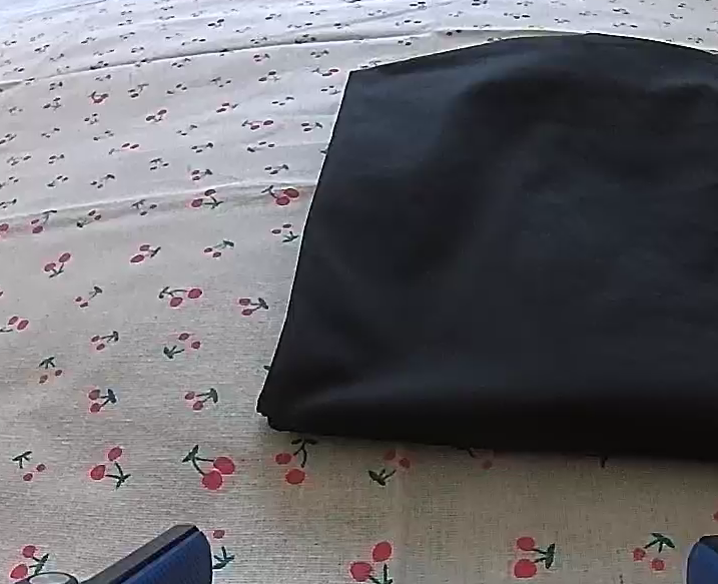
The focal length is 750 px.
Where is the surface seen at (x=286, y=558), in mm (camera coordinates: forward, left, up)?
(203, 22, -75)

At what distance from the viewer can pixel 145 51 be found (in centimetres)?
53.2

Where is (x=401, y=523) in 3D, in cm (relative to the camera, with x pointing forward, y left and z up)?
(20.8, -1.1, -6.7)

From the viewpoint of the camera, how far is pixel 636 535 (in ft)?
0.635

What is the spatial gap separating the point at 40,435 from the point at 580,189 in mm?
227

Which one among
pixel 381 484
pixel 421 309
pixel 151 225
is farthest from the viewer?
pixel 151 225

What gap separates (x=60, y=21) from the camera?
0.639 meters

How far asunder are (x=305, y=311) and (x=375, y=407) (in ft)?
0.157

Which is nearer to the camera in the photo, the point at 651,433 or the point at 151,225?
the point at 651,433

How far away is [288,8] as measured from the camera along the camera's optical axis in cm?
57.7

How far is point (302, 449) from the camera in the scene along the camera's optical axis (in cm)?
23.3

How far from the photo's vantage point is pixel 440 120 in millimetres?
324

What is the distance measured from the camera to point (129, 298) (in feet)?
0.995

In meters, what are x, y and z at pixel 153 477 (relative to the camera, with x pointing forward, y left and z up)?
(0.232, 0.068, -0.059)

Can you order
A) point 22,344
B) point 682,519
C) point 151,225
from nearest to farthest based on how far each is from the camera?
point 682,519 → point 22,344 → point 151,225

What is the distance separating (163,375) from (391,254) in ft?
0.308

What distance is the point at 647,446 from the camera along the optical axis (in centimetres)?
21.1

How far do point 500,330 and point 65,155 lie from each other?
0.308 metres

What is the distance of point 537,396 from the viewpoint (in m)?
0.218

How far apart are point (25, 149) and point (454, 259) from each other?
31.7cm

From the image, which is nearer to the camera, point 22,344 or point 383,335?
point 383,335

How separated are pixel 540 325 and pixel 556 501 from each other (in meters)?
0.059

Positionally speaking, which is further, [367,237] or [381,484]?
[367,237]
